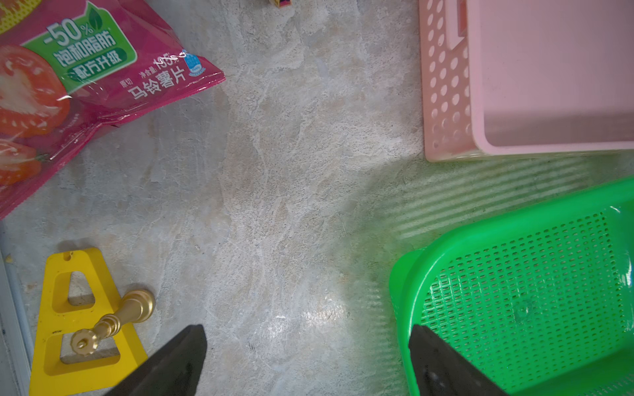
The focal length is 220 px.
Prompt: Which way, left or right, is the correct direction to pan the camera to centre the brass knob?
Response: left

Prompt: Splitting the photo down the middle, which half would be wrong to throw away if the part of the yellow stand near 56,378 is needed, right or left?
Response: left

